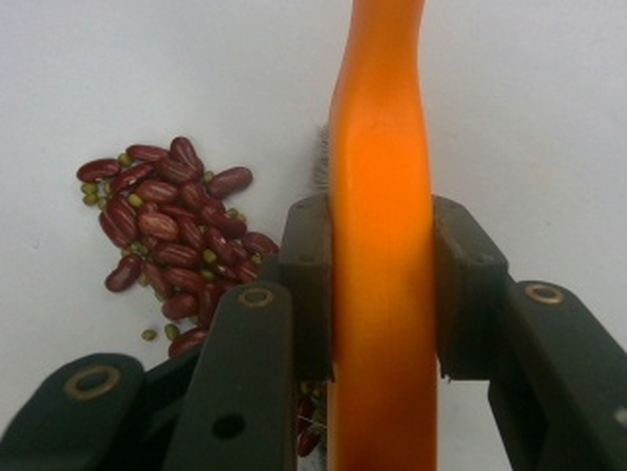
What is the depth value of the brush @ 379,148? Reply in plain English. 7.6cm or so.
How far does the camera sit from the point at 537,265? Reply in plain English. Depth: 16.3cm.
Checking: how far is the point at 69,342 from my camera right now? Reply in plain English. Looks like 15.0cm.
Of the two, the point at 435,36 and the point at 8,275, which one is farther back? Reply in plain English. Probably the point at 435,36.
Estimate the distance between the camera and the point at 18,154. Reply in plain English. Close to 15.9cm.
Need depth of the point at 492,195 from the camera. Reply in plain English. I'd estimate 16.7cm.
